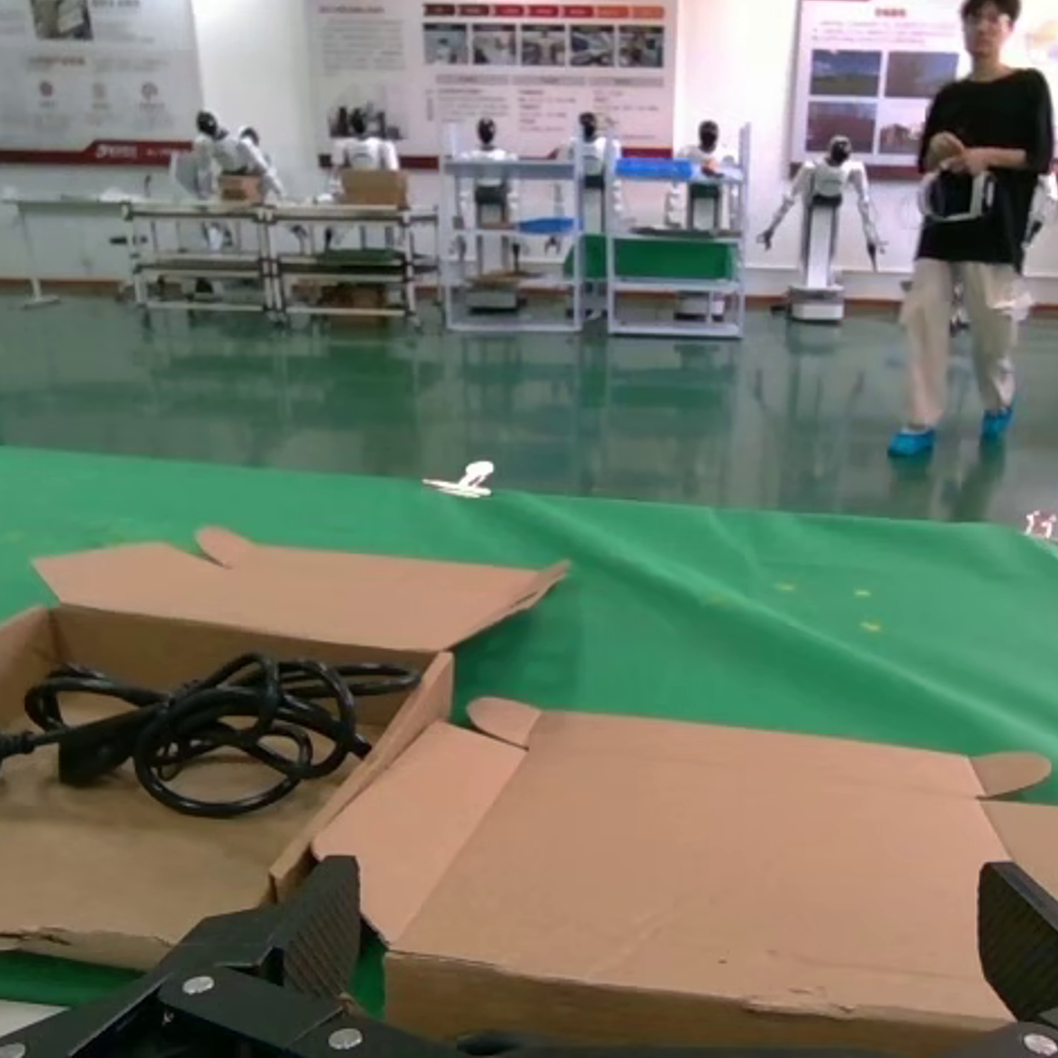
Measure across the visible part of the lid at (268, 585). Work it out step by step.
Real size ~ 30.4 cm
Edge pixels: (34, 562), (518, 610)
Size in pixels = sqrt((518 - 34)**2 + (610 - 562)**2) = 486 px
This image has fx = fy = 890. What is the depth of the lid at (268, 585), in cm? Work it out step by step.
Depth = focal length * real size / size in pixels = 890 * 30.4 / 486 = 55.7 cm
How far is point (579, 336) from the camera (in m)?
5.047
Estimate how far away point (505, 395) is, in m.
3.904
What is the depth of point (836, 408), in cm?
387.8
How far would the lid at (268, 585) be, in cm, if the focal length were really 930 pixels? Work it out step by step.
Depth = focal length * real size / size in pixels = 930 * 30.4 / 486 = 58.2 cm
